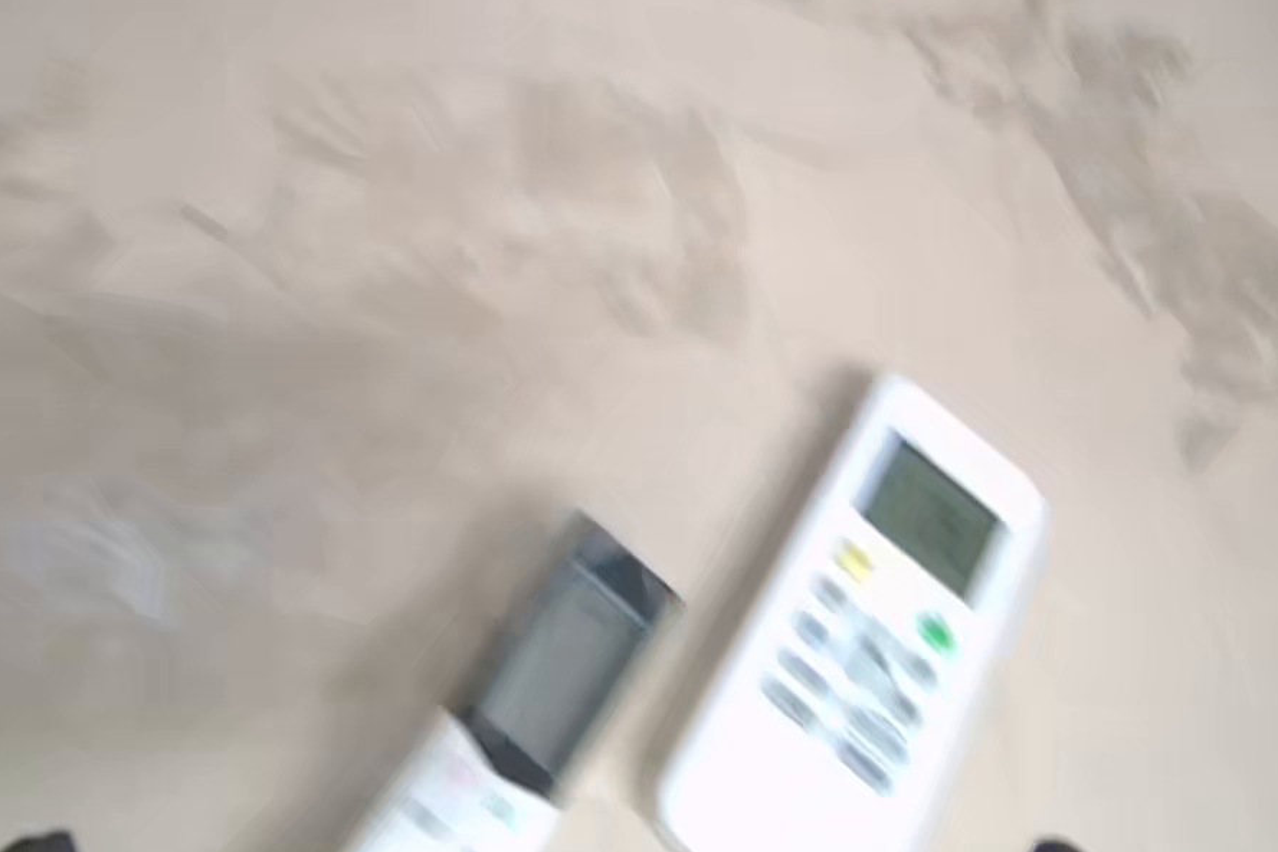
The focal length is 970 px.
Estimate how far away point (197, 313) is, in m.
0.244
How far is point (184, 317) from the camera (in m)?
0.242
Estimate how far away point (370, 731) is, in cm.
21.5
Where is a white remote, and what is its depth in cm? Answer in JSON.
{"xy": [821, 746], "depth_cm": 22.2}
